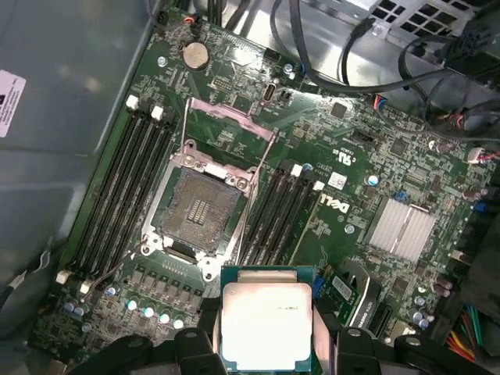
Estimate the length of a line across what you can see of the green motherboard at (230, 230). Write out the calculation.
True size ≈ 31.3 cm
Opposite edges: (94, 176), (432, 310)
Size in the image = √((432 − 94)² + (310 − 176)²) = 364 px
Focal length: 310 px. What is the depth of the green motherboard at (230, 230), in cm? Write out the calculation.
Depth = focal length × true size ÷ size in the image = 310 × 31.3 ÷ 364 = 26.7 cm
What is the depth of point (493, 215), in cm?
25.0
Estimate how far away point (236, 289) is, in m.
0.142
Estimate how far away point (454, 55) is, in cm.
19.5
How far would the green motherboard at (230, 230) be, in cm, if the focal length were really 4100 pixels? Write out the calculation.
Depth = focal length × true size ÷ size in the image = 4100 × 31.3 ÷ 364 = 352.6 cm
